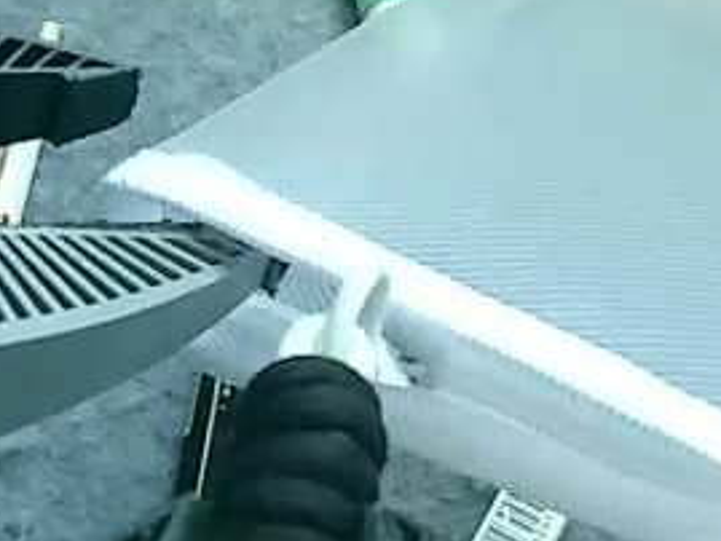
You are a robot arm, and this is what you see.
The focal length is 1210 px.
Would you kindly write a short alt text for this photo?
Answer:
A close-up view of a large pale surface with a bright edge, beside slatted gripper-like parts and a dark ribbed object.
How far into the scene is the point at <475, 491>, counting from the camera?
Answer:
Depth: 27.0 cm.
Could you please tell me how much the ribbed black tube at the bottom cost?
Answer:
Sorry, the photo can't show that.
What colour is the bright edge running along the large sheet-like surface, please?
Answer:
White.
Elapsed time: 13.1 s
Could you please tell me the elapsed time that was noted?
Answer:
The elapsed time noted is 13.1 s.
Check whether the distance from the camera to the point at <218, 312> exceeds 12 cm.
Answer:
Yes
Identify the one closer to the camera: the spot at <515, 534> or the point at <44, 113>.
Answer:
The point at <44, 113> is closer to the camera.
